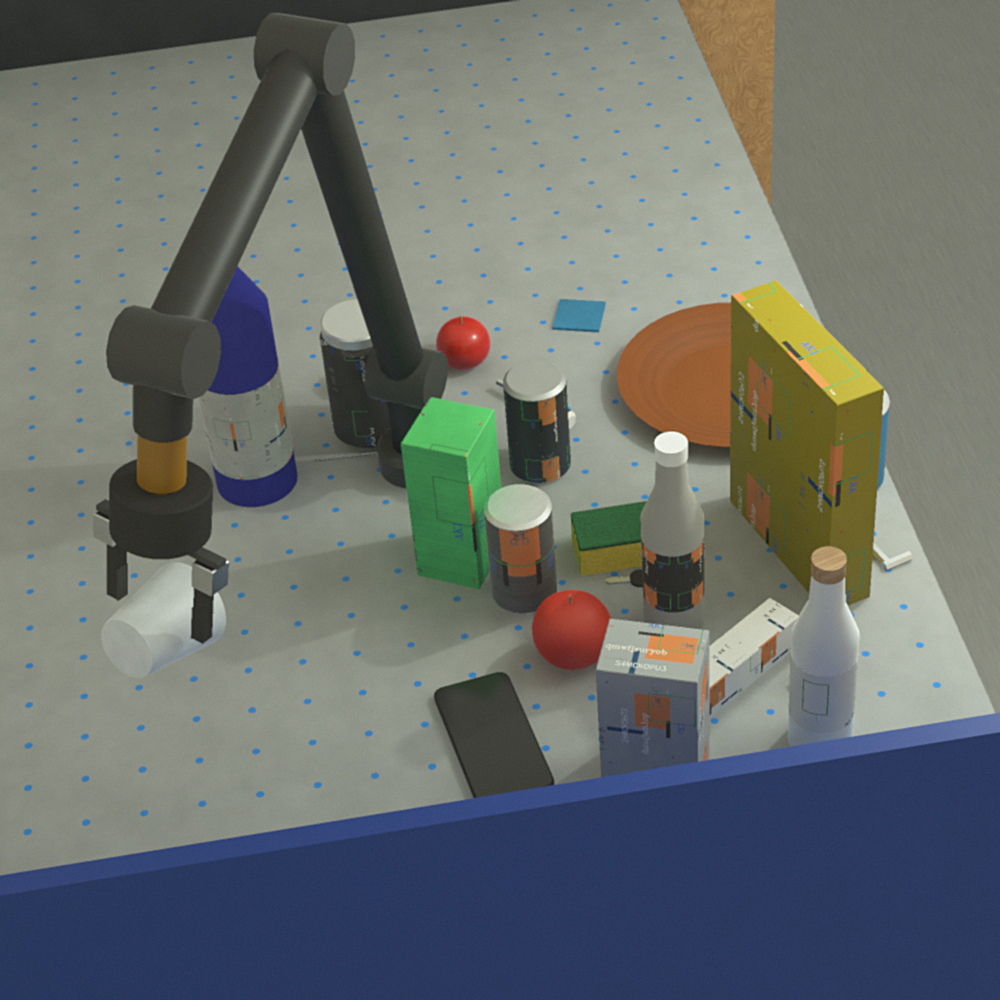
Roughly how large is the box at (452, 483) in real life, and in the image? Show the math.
True span ≈ 19.4 cm
Edges: (445, 400), (461, 584)
Apparent span = √((461 − 445)² + (584 − 400)²) = 185 px
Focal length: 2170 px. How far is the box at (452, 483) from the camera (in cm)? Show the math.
Distance from the camera = focal length × true span ÷ apparent span = 2170 × 19.4 ÷ 185 = 227.6 cm
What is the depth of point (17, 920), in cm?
169.5
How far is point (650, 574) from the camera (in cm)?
207.7
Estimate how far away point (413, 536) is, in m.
2.179
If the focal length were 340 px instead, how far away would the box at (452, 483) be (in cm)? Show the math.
Distance from the camera = focal length × true span ÷ apparent span = 340 × 19.4 ÷ 185 = 35.7 cm
